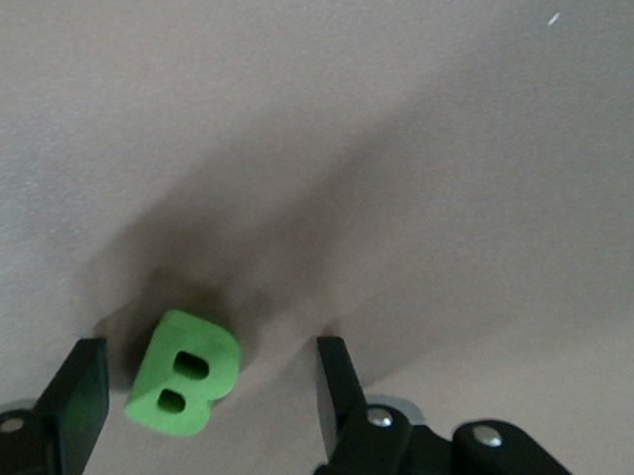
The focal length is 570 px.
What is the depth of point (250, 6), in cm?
13.8
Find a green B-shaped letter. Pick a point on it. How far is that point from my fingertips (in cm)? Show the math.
Where the fingertips would meet: pixel (210, 362), depth ≈ 16.4 cm
Green B-shaped letter: pixel (190, 369), depth ≈ 15.2 cm
Forward = object depth - fingertip depth = 15.2 - 16.4 = -1.2 cm
Right of the fingertips ≈ -0.4 cm
Down from the fingertips ≈ -0.2 cm
Distance = sqrt(forward^2 + right^2 + down^2) = sqrt((-1.2)^2 + (-0.4)^2 + (-0.2)^2) = 1.3 cm
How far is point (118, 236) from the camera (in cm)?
15.1
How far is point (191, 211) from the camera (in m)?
0.15
